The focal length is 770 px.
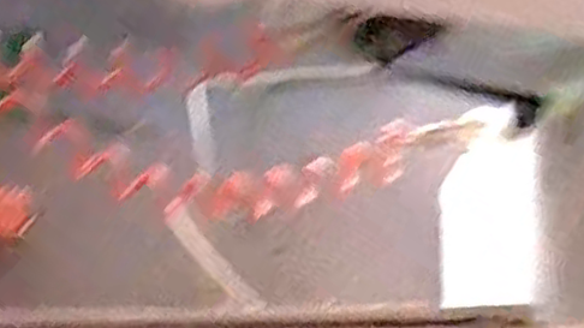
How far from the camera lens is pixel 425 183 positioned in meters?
1.370

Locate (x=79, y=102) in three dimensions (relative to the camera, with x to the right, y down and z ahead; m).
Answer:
(-0.328, -0.094, 1.158)

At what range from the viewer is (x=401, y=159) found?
1.346m

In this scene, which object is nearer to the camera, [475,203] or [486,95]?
[486,95]

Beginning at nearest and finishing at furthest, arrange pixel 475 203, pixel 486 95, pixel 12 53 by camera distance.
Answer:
pixel 12 53 → pixel 486 95 → pixel 475 203

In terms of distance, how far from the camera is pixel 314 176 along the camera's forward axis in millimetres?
1347

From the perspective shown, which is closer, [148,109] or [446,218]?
[148,109]

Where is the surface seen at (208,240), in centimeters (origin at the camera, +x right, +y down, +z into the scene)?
(-14.7, 13.1, 134.2)

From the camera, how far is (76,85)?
113.0 centimetres

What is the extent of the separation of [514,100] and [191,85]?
507 mm

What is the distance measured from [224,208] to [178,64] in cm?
28.1

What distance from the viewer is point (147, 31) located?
1138mm

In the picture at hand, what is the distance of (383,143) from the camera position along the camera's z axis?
1.338m

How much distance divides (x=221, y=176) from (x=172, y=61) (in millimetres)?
233

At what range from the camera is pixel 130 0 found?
1.089 meters

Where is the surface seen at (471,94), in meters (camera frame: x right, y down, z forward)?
(0.280, -0.115, 1.291)

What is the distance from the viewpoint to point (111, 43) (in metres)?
1.116

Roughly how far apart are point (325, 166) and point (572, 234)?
0.442 metres

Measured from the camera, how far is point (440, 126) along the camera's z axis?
1.315 m

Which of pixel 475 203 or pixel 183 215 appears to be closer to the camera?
pixel 183 215

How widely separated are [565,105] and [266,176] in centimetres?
50.0

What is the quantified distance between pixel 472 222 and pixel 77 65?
0.759m

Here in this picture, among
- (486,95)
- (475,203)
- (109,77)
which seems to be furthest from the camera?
(475,203)
